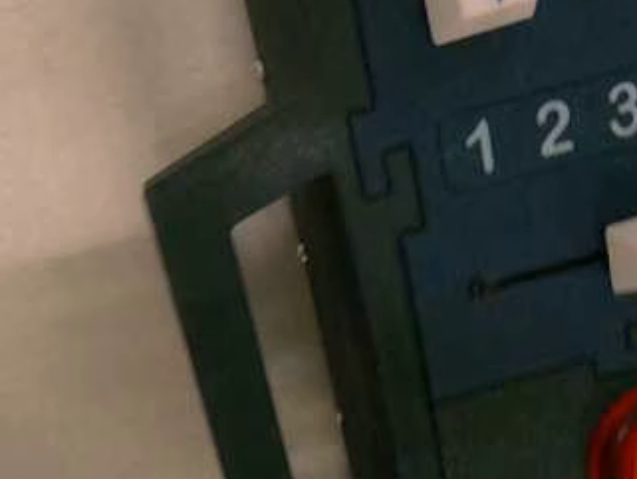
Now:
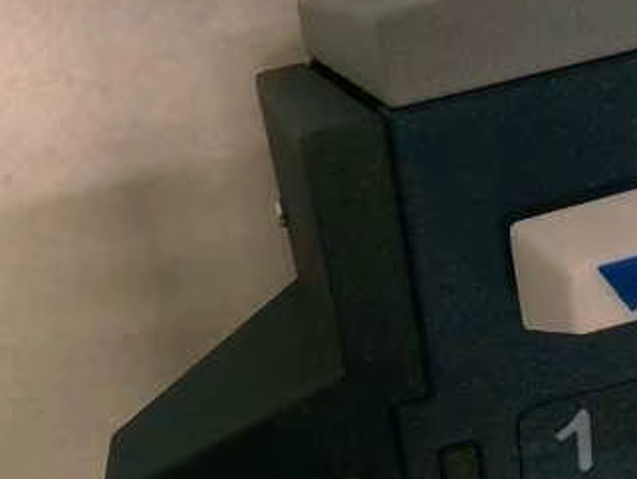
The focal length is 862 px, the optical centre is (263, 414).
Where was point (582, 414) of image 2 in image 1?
[483, 124]
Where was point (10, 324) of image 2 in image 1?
[58, 188]
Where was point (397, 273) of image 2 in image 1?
[358, 6]
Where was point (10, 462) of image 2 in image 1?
[52, 310]
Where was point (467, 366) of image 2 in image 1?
[407, 80]
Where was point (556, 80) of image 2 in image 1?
out of view
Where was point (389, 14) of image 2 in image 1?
out of view
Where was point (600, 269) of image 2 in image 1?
out of view
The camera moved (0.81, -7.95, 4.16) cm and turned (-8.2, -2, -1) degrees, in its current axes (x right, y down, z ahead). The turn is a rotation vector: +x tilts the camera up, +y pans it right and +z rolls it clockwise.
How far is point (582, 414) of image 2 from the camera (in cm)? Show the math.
Same point in image 1: (483, 124)
Lens distortion: small
Corrected for the turn = (483, 124) rotated by (8.2, 2, 1) degrees = (537, -21)
Parallax in y = -21 - 414 = -435 px
Pixels from centre = -21 - 414 = -435 px
Depth = (focal length × move down - pixels from centre × move ahead) / parallax = (862 × (-7.95) - (-435) × 4.16) / (-435) = (-6852.9 - (-1809.6)) / (-435) = -5043.3 / (-435) = 11.6 cm
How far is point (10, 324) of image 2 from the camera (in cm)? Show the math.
Same point in image 1: (58, 188)
Lens distortion: small
Corrected for the turn = (58, 188) rotated by (8.2, 2, 1) degrees = (85, 49)
Parallax in y = 49 - 324 = -275 px
Pixels from centre = 49 - 414 = -365 px
Depth = (focal length × move down - pixels from centre × move ahead) / parallax = (862 × (-7.95) - (-365) × 4.16) / (-275) = (-6852.9 - (-1518.4)) / (-275) = -5334.5 / (-275) = 19.4 cm
